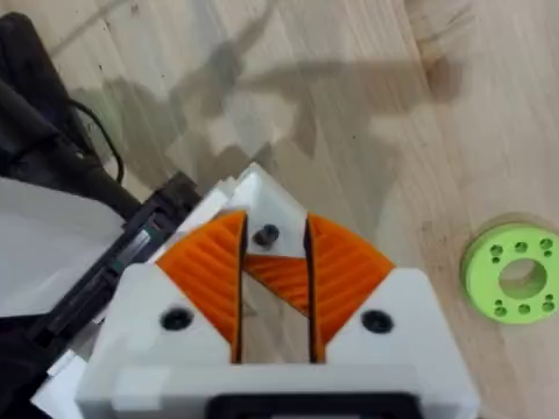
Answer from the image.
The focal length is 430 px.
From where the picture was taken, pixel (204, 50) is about 33.9 centimetres away.
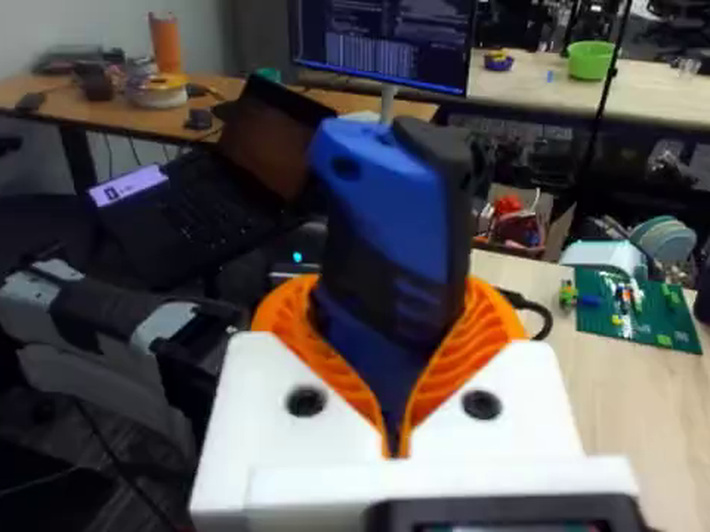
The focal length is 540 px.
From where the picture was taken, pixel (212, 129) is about 151.7 centimetres away.
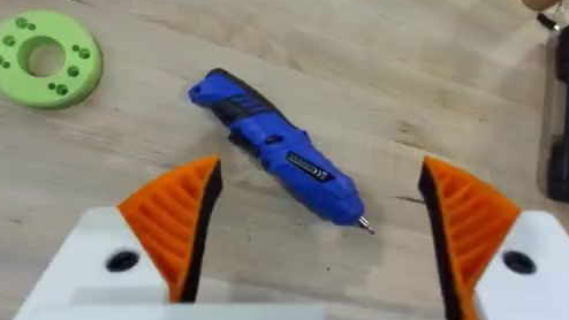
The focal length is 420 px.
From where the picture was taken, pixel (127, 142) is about 40.3 centimetres away.
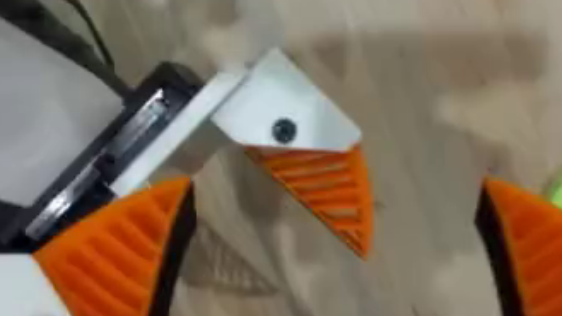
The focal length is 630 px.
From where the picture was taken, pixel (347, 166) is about 26.4 centimetres away.
